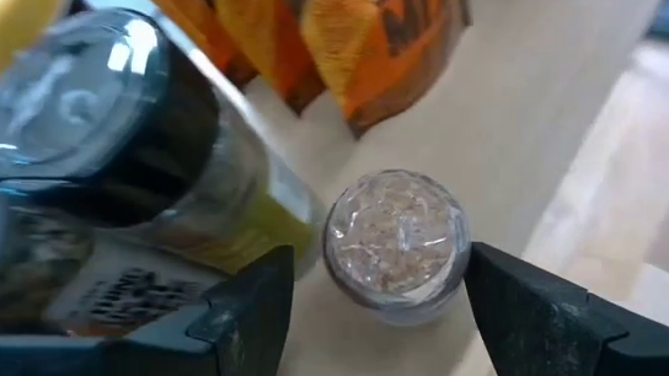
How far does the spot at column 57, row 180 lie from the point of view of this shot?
7.1 cm

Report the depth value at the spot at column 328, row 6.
11.6 cm

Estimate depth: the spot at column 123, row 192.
7.7 cm

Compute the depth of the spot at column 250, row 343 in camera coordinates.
7.1 cm

